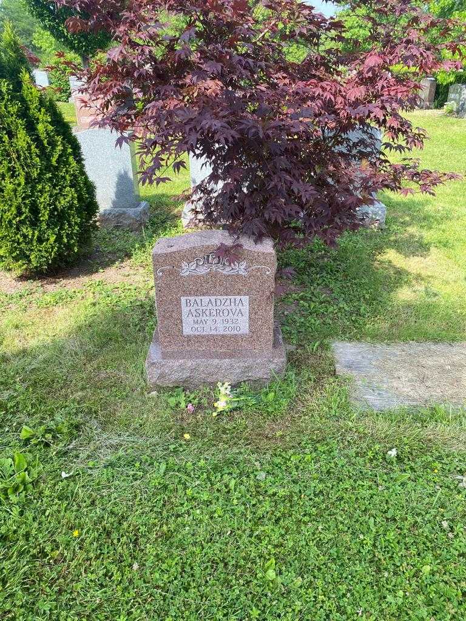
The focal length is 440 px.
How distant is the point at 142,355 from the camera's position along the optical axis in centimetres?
331

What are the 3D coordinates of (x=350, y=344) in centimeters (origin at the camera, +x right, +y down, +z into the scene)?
(91, 26, 344)

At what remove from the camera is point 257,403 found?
2895mm

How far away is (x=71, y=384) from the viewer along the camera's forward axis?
306cm

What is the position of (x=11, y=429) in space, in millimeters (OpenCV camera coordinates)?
(-1326, 715, 2658)

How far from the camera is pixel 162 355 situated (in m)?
3.01

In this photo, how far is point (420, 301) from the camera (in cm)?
410

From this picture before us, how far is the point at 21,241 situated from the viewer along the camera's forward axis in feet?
13.7

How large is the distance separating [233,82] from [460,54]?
4.92 feet

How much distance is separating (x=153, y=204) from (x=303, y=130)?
4.40 metres

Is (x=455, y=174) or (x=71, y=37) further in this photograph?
(x=71, y=37)

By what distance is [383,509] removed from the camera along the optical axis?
7.27 ft

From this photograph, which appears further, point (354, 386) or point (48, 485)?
point (354, 386)

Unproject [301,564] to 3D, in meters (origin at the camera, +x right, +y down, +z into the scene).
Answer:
(0.31, 1.14, 1.98)

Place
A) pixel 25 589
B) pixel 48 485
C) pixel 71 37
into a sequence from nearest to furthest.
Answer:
pixel 25 589, pixel 48 485, pixel 71 37

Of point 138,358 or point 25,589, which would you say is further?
point 138,358

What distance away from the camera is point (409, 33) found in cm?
285

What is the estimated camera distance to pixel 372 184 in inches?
136

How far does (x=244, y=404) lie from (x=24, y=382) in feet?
5.04

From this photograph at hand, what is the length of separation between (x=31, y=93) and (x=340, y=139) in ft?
9.29

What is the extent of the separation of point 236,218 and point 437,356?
1.81m

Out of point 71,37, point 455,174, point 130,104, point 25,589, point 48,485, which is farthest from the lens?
point 71,37

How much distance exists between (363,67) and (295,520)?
2745mm
